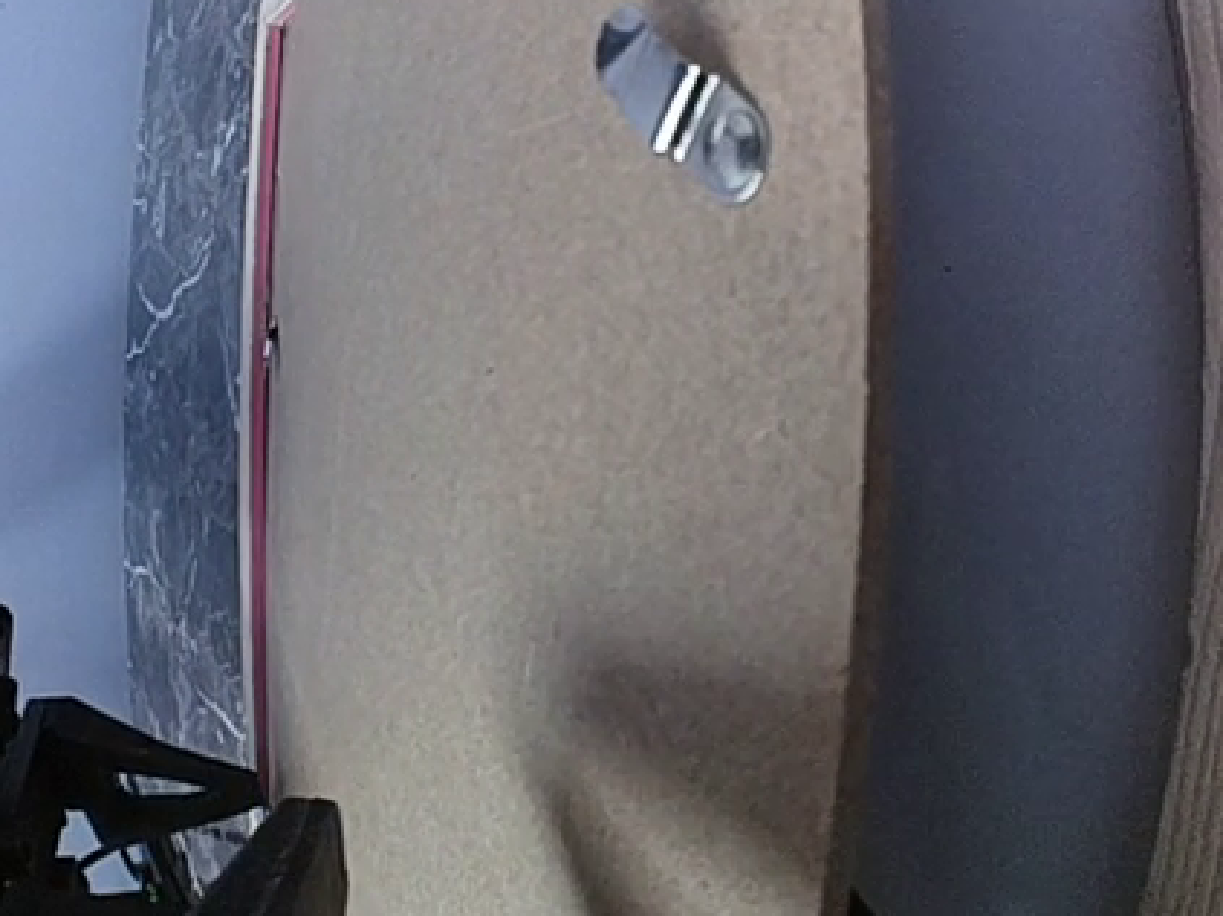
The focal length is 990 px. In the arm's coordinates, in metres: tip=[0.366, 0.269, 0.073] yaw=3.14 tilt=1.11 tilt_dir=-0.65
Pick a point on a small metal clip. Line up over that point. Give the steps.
Small metal clip: pixel (686, 108)
Where the gripper would land: (607, 822)
Gap right in the image ≈ 0.018 m
Gap up in the image ≈ 0.072 m
Image right, in the arm's axes = (cos(yaw), sin(yaw)) = (cos(3.14), sin(3.14)) = (-1.000, 0.002)
Image up, in the arm's axes = (-sin(yaw), cos(yaw)) = (-0.002, -1.000)
Move = gap right · image right + gap up · image up = 0.018 · (-1.000, 0.002) + 0.072 · (-0.002, -1.000) = (-0.018, -0.072) m
Goal = tip + move = (0.366, 0.269) + (-0.018, -0.072) = (0.348, 0.197) m
Length of the move = √((-0.018)² + (-0.072)²) = 0.074 m
Lined up before moving (within 0.02 m)? 0.074 ≥ 0.02, so no
